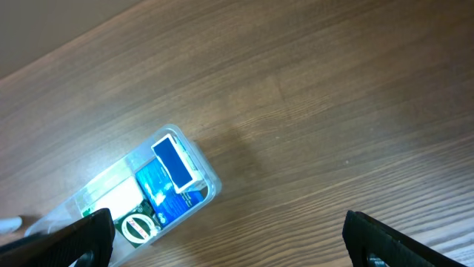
Depth-wise, along the approach, the container near (111,192) lies in front of the fingers by 28.1 centimetres.
The left/right gap between the gripper fingers and the container near (111,192) measures 22.9 centimetres to the left.
